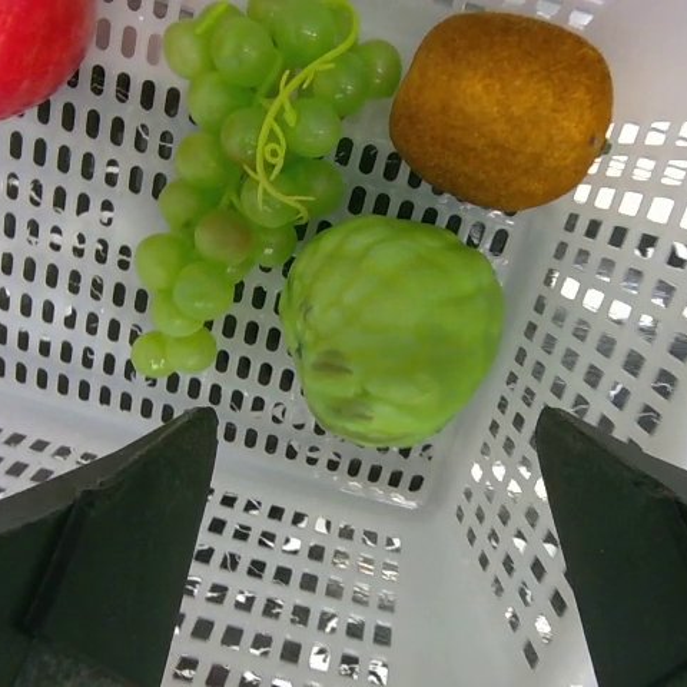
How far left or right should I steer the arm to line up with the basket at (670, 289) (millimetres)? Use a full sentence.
The lateral offset of the basket at (670, 289) from the gripper fingertips is 77mm to the right.

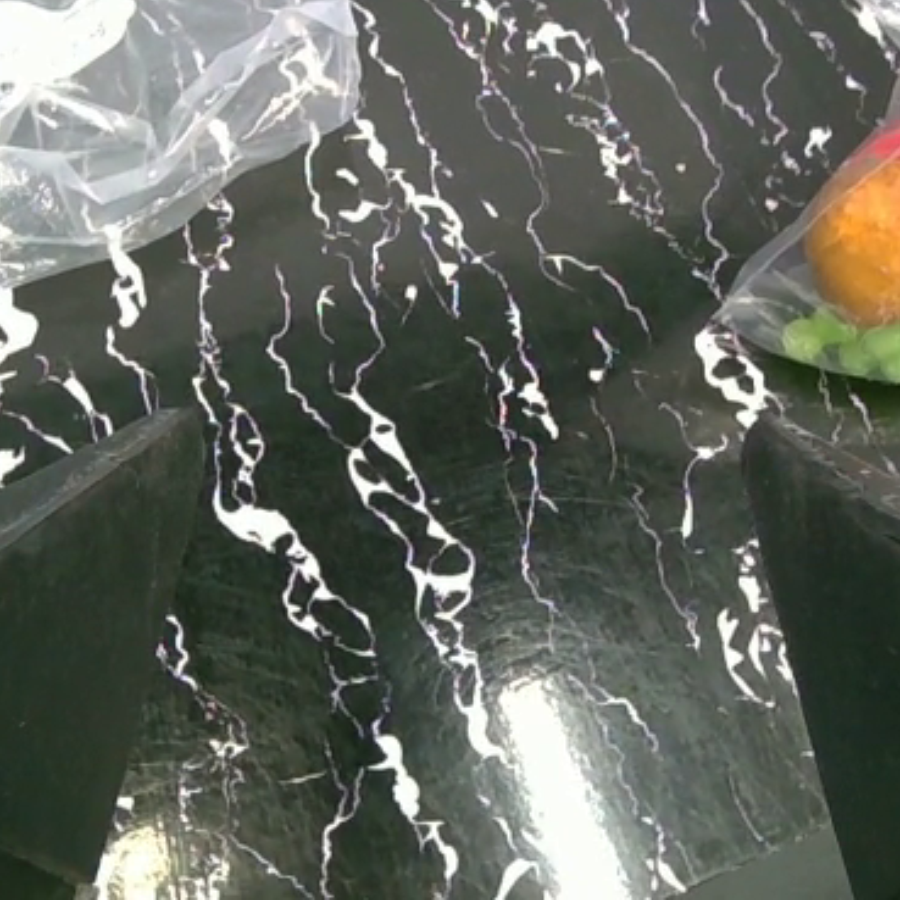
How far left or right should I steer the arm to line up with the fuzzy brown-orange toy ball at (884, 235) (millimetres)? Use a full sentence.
The lateral offset of the fuzzy brown-orange toy ball at (884, 235) from the gripper fingertips is 155mm to the right.

